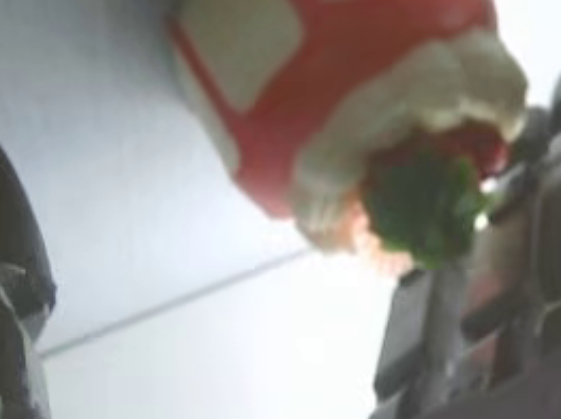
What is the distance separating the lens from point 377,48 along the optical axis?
130 mm

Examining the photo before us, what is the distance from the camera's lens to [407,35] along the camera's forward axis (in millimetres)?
130

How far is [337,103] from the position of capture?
0.131 metres

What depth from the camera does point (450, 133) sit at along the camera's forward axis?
0.137 metres

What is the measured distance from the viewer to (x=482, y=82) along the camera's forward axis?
0.134 metres

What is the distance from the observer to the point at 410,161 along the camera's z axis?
0.130 metres
